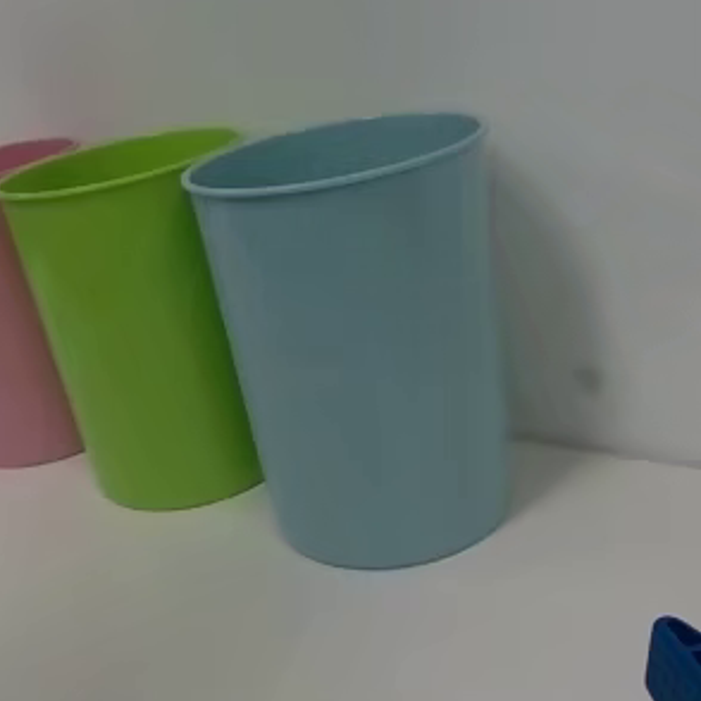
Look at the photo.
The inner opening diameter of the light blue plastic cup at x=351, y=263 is 154 millimetres.
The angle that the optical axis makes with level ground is 22 degrees.
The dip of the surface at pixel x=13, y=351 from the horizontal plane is 88 degrees.
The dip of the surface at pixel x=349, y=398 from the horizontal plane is 89 degrees.
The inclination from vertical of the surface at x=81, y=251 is 4 degrees.
